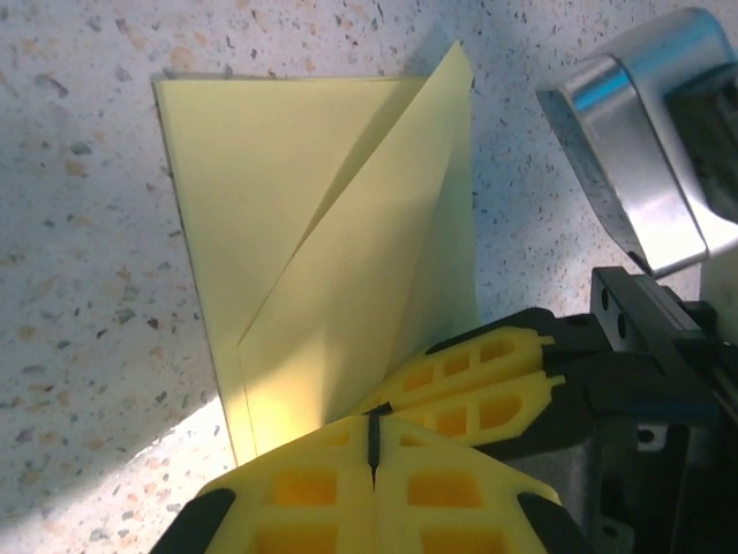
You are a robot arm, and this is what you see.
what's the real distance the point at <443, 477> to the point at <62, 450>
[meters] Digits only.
0.072

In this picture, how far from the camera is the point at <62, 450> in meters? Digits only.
0.085

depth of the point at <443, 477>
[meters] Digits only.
0.071

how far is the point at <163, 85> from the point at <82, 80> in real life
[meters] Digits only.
0.013

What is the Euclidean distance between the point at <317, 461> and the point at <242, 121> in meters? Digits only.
0.070

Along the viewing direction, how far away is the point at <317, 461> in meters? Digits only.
0.072

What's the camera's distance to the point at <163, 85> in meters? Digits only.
0.085

